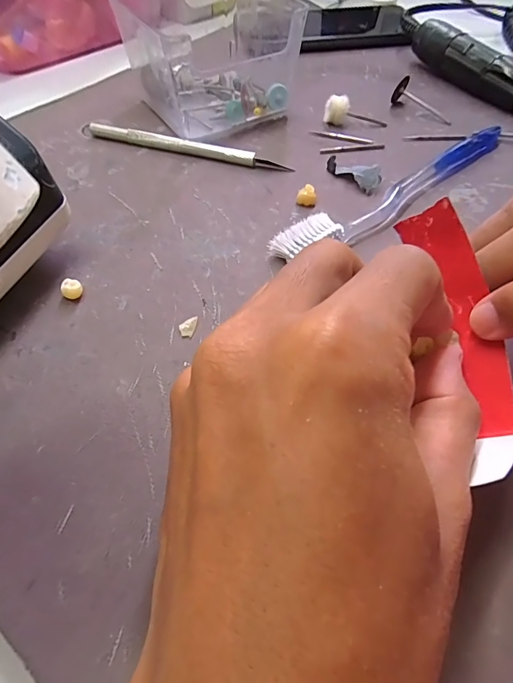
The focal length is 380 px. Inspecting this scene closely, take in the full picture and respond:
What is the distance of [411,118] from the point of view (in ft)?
0.908

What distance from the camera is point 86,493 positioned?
0.433ft

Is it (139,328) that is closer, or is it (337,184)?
(139,328)

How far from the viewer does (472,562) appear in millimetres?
124

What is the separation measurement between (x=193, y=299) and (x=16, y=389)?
82mm

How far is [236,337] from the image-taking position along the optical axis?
0.085 meters

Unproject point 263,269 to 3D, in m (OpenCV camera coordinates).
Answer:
(0.003, -0.036, 0.193)

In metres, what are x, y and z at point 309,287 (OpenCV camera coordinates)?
(0.014, -0.014, 0.100)

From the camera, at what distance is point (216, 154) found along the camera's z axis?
0.243m

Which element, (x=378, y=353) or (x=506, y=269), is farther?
(x=506, y=269)

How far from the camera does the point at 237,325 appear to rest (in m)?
0.089

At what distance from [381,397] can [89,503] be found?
0.109 meters

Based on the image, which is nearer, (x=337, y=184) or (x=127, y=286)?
(x=127, y=286)

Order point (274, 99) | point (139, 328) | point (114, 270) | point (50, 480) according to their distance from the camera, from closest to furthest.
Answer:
point (50, 480)
point (139, 328)
point (114, 270)
point (274, 99)

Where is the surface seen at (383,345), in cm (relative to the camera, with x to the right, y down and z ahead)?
(2.5, 0.1, 7.4)

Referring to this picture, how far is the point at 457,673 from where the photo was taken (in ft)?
0.356

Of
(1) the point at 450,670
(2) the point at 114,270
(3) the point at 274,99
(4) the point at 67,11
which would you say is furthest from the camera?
(4) the point at 67,11

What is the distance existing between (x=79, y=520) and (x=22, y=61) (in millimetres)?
373

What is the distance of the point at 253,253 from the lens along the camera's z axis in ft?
0.652

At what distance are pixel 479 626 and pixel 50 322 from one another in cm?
19.3

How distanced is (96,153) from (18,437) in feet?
0.631

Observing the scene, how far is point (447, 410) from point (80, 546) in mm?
120

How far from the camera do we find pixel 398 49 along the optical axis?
343mm
